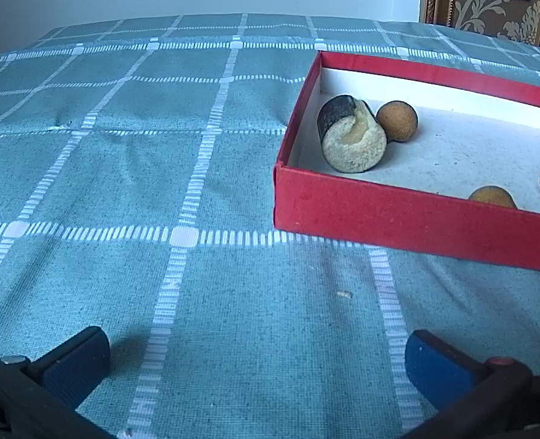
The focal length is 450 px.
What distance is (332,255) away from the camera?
199 mm

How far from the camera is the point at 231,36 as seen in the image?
47.0 centimetres

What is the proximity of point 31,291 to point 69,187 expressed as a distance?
0.082 meters

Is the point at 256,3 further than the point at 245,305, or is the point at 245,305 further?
the point at 256,3

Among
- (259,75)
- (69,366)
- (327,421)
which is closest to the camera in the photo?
(69,366)

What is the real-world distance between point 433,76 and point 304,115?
0.134 metres

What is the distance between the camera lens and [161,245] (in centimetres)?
20.1

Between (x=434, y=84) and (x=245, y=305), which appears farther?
(x=434, y=84)

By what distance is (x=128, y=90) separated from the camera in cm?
35.1

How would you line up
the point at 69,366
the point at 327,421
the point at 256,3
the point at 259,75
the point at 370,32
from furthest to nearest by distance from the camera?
1. the point at 256,3
2. the point at 370,32
3. the point at 259,75
4. the point at 327,421
5. the point at 69,366

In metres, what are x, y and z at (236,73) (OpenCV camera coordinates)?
(-0.029, -0.129, 0.385)

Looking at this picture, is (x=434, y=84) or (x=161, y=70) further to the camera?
(x=161, y=70)

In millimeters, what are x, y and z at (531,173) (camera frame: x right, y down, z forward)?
(173, -31, 261)

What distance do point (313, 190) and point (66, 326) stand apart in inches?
4.54

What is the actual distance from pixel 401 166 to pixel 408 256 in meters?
0.077

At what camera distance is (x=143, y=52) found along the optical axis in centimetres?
44.9

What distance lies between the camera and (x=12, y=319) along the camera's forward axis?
160mm

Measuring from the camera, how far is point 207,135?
0.942 feet

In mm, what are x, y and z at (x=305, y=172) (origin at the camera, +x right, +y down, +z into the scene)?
(15, -19, 184)

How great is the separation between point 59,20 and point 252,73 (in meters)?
0.532

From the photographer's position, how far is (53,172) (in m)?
0.250

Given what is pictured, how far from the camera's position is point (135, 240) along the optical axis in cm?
20.4

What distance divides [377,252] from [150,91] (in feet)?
0.787
